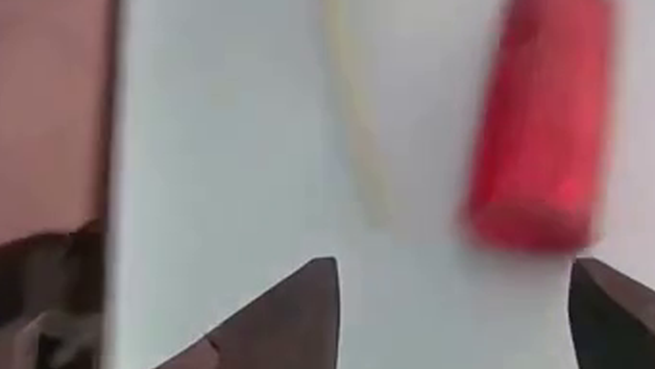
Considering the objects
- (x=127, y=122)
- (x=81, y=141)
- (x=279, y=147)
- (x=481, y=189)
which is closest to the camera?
(x=481, y=189)

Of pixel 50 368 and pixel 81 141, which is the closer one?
pixel 50 368

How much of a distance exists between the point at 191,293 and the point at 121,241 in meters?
0.061

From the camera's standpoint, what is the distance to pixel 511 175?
0.738 feet

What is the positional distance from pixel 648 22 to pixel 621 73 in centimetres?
3.2

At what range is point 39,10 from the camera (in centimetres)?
220.7

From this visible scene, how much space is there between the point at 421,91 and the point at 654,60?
11.3 centimetres

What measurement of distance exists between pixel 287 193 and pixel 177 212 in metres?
0.066

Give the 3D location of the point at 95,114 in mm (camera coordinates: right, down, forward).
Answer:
(-651, -199, 1841)

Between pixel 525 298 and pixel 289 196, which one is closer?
pixel 525 298

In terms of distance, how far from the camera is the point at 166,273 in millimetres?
334

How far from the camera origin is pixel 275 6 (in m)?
0.392

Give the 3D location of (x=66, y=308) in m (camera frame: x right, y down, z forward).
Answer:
(-0.126, 0.060, 0.319)

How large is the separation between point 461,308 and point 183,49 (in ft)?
0.828

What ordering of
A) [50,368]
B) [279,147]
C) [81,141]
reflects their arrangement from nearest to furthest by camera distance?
1. [50,368]
2. [279,147]
3. [81,141]

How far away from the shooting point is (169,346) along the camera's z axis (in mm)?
313

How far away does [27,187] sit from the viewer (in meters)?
1.830

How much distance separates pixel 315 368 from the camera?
90mm

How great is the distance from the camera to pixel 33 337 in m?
0.287

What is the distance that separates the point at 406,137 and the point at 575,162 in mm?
103

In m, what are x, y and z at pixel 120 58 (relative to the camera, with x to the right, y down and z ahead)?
(-0.137, -0.084, 0.433)

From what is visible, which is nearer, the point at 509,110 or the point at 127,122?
the point at 509,110

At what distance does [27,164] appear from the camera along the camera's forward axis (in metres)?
1.876
